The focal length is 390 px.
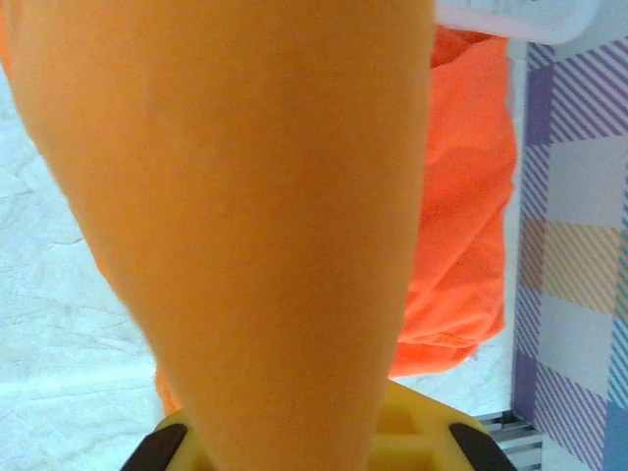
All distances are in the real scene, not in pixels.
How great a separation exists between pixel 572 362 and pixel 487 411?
0.359 ft

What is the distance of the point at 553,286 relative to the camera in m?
0.44

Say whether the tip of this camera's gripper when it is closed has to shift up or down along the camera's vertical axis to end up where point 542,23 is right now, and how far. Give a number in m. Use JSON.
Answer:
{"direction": "up", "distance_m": 0.196}

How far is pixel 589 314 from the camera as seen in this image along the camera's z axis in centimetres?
39.9

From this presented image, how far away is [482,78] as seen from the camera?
28.7cm

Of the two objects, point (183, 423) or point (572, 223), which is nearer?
point (183, 423)

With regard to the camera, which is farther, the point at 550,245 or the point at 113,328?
the point at 550,245

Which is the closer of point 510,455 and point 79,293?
point 79,293

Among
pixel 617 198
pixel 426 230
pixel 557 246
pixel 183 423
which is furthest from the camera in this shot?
pixel 557 246

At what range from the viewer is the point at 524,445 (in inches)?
18.57

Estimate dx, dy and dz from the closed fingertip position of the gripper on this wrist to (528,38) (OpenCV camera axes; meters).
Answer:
(0.164, -0.185, 0.196)

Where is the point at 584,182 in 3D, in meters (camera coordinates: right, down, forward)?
(0.285, -0.057, 0.395)

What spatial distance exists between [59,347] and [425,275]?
0.32 metres

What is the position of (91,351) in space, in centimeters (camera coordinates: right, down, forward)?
(-19.8, 10.4, 34.8)

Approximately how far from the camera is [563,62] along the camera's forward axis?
0.41 m

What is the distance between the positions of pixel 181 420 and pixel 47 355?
35.5 cm

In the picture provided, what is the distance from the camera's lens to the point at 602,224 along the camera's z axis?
0.38 meters

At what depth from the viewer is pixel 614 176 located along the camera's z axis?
14.36 inches

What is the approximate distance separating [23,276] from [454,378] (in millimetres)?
441

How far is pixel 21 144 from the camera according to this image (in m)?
0.31

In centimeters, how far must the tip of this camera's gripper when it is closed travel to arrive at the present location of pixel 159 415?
34.1

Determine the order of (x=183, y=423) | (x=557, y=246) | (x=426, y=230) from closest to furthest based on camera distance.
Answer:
(x=183, y=423) < (x=426, y=230) < (x=557, y=246)

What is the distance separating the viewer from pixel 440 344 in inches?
13.55

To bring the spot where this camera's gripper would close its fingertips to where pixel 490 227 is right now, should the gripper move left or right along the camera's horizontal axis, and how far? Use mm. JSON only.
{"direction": "right", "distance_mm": 152}

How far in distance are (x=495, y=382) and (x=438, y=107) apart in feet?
1.09

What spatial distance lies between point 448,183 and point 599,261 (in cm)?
20.5

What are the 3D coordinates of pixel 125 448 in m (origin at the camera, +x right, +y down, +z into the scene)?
(-0.176, 0.203, 0.366)
